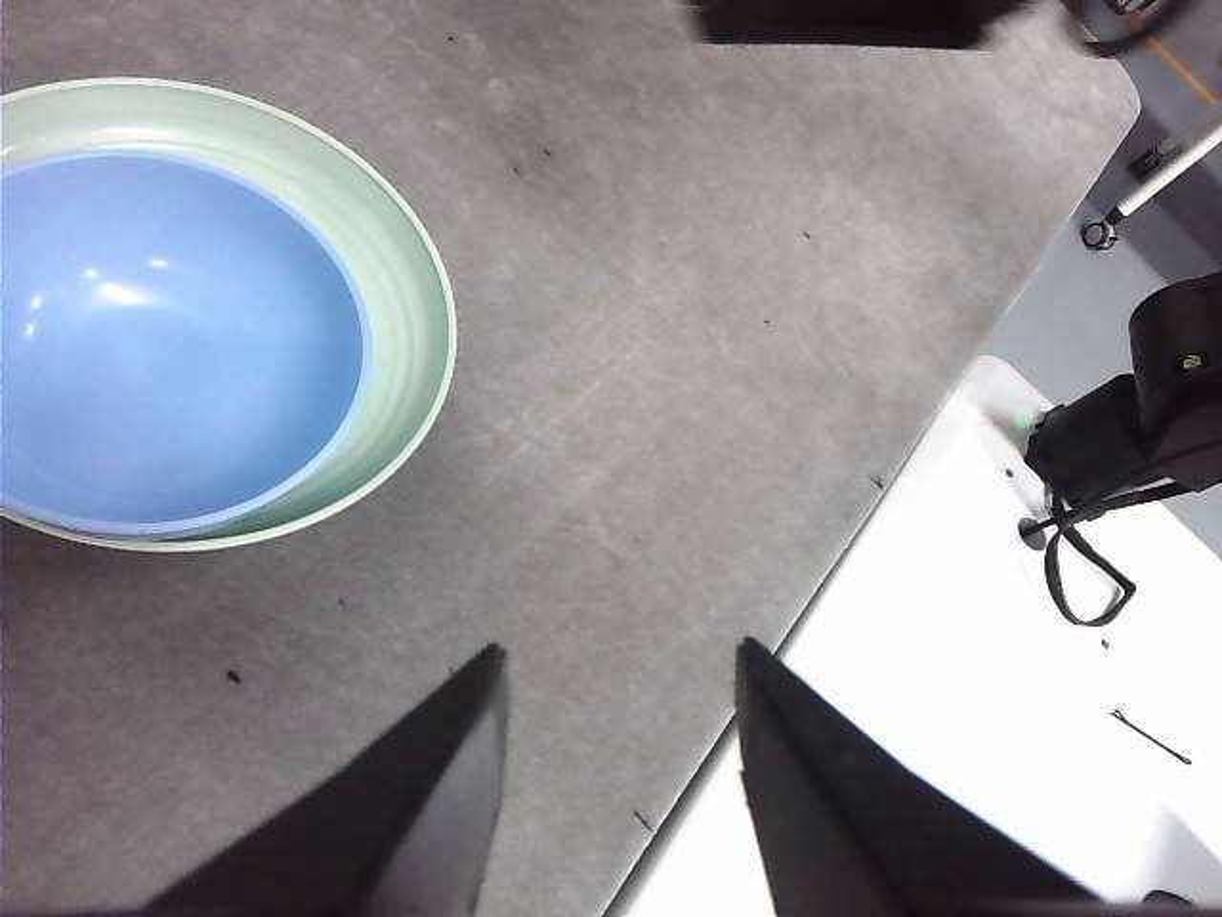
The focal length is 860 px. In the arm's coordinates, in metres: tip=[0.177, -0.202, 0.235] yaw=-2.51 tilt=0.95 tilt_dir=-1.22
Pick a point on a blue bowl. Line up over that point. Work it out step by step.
Blue bowl: at (188, 342)
Where the gripper would land: (403, 850)
Error right in the image ≈ -0.102 m
Error up in the image ≈ 0.160 m
Image right, in the arm's axes = (cos(yaw), sin(yaw)) = (cos(-2.51), sin(-2.51)) = (-0.807, -0.590)
Image up, in the arm's axes = (-sin(yaw), cos(yaw)) = (0.590, -0.807)
Move = error right × image right + error up × image up = -0.102 × (-0.807, -0.590) + 0.160 × (0.590, -0.807) = (0.177, -0.069) m
New position = tip + move = (0.177, -0.202) + (0.177, -0.069) = (0.354, -0.271) m
Distance to move = √(0.177² + (-0.069)²) = 0.190 m
Lined up to begin with (within 0.02 m)? 0.190 ≥ 0.02, so no
